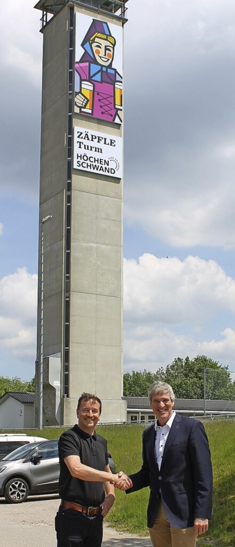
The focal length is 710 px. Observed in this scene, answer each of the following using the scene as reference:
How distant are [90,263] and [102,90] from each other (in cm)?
1485

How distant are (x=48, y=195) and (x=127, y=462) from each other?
39757 millimetres

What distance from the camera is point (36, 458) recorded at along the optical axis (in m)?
18.4

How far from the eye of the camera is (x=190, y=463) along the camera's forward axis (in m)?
5.74

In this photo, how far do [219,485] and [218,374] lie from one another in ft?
105

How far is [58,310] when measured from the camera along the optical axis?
5547 centimetres

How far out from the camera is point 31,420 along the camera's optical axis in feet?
196

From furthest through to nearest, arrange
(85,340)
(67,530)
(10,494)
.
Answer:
(85,340)
(10,494)
(67,530)

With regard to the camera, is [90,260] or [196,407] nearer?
[90,260]

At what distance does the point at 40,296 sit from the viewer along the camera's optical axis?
6075cm

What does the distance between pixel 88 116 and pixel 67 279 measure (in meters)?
13.6

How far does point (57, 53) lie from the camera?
200 ft

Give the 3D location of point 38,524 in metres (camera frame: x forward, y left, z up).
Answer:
(13.84, 1.53, -4.88)

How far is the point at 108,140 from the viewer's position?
59.2m

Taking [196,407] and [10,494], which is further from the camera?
[196,407]

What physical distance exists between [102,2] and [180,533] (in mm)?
62696

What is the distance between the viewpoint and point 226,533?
11500mm

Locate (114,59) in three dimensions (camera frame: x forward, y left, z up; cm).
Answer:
(6081, 27, 1832)

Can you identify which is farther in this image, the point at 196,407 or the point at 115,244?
the point at 196,407

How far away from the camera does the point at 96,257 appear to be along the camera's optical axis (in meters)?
56.8

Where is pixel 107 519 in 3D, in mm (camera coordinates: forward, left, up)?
(14070, 193, -4877)

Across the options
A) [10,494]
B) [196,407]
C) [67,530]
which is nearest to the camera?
[67,530]

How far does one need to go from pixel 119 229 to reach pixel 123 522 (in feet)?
149
